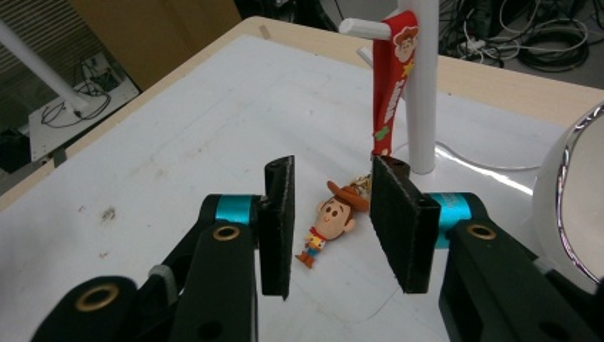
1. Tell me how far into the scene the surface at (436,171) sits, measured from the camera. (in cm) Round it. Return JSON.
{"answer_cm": 25}
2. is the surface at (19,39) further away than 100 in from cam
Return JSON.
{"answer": false}
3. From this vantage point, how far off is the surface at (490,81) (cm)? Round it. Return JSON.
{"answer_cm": 33}
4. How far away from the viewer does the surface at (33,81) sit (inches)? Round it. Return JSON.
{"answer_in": 86}
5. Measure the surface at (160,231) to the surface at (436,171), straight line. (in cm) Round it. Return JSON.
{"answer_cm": 27}
